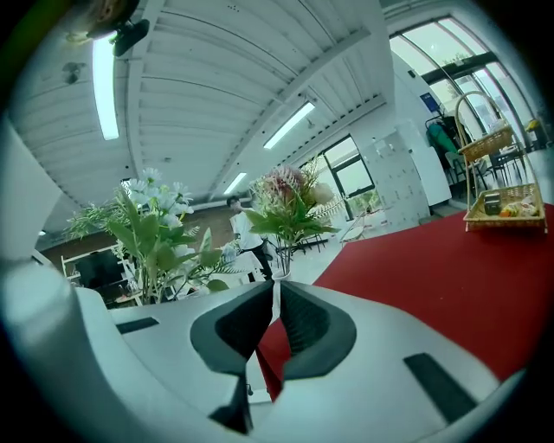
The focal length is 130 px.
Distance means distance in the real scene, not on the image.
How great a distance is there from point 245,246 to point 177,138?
213.3 cm

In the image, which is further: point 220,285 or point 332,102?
point 332,102

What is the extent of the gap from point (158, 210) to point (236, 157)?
2.97 m

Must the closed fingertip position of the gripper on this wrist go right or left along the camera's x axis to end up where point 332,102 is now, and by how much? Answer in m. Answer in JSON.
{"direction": "right", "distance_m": 1.149}

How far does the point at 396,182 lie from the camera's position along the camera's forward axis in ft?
6.68

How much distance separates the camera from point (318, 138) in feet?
10.32

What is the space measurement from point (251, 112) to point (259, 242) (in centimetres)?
218.9

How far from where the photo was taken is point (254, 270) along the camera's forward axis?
1.67 meters

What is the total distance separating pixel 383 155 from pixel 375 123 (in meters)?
0.94

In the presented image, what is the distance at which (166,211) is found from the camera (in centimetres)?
14.0

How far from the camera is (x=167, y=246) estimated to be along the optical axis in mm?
116

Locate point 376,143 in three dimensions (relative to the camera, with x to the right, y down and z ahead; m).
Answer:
(2.072, -1.602, 2.120)

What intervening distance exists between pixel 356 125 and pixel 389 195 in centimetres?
190.4

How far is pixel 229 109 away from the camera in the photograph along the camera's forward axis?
161.6cm

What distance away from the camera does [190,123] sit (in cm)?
153.0

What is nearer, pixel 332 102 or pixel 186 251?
pixel 186 251

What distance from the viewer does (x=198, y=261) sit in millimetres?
159

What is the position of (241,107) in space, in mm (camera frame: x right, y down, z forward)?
(-564, -1784, 1668)

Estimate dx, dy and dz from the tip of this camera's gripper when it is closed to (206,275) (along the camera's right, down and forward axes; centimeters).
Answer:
(-9.8, 3.1, 6.5)

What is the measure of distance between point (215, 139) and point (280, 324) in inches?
110.92

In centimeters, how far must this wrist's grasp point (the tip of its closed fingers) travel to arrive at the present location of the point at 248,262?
161.8

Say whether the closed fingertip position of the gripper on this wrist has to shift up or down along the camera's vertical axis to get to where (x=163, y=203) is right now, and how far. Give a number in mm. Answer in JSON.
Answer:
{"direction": "up", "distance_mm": 73}

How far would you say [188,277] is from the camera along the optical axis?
14.8 cm

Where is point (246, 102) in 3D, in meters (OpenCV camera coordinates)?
(-0.483, -1.820, 1.598)

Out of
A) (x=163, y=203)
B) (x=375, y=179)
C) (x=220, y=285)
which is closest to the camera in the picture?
(x=163, y=203)

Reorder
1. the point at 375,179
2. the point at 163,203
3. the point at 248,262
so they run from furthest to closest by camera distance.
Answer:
1. the point at 375,179
2. the point at 248,262
3. the point at 163,203
